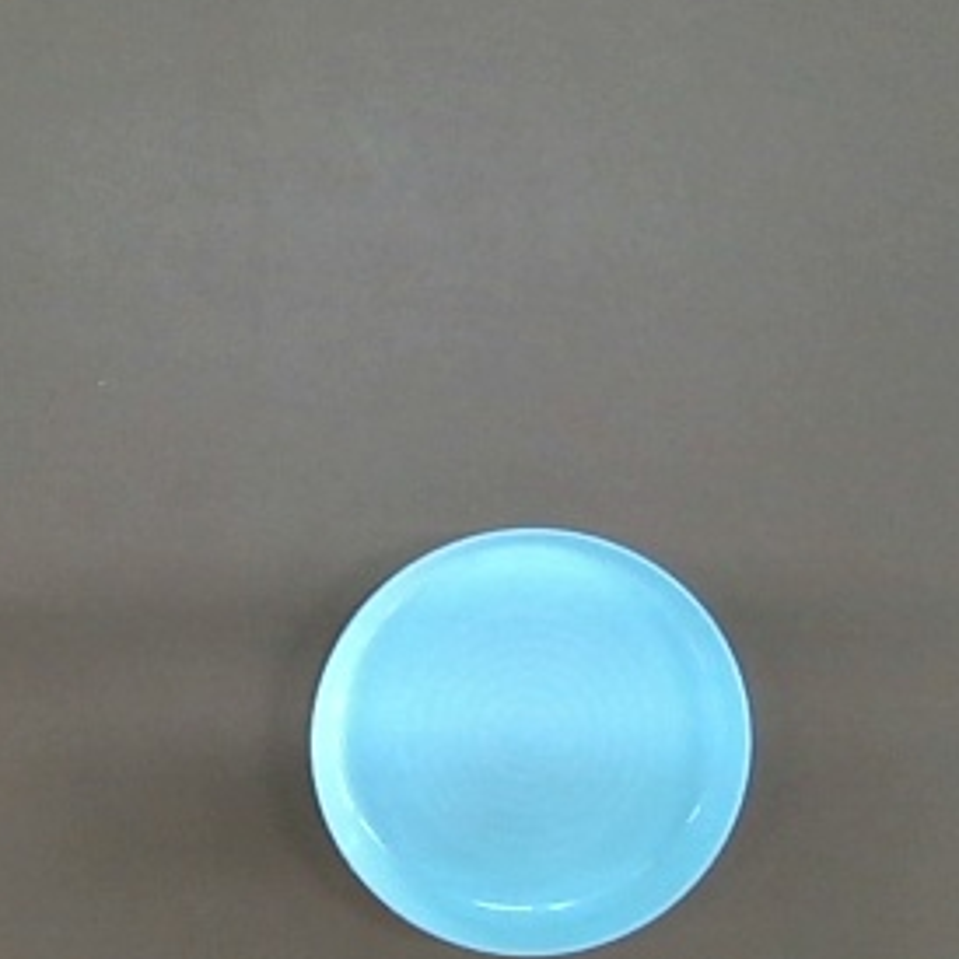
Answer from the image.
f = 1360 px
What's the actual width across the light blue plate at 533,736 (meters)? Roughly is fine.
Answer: 0.18
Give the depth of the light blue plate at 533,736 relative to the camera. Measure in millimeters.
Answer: 583
